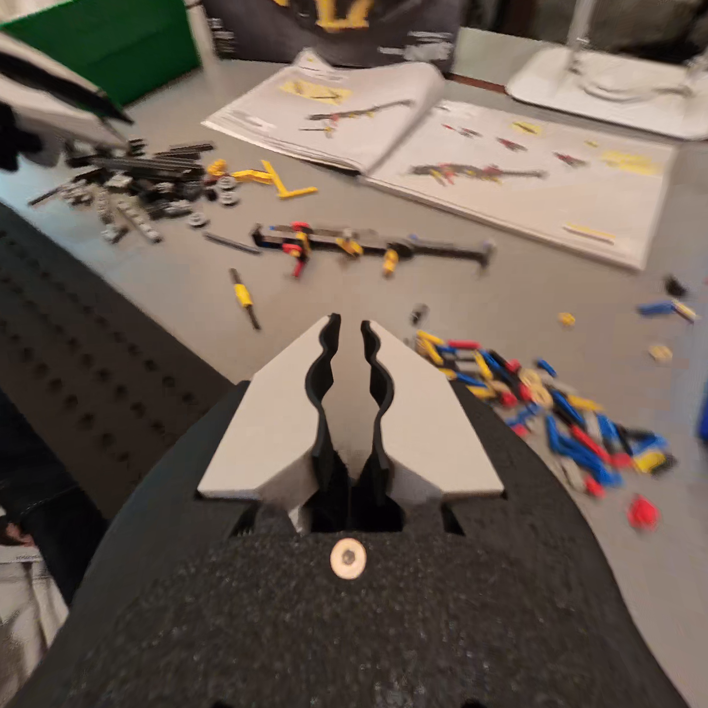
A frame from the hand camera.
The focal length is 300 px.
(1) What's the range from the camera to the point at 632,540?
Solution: 6 in.
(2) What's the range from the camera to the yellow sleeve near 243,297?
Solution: 10 in.
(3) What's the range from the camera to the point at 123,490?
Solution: 7 in.
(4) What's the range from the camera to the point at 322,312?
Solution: 10 in.
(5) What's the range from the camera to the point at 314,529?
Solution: 6 in.
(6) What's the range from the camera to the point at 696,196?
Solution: 11 in.
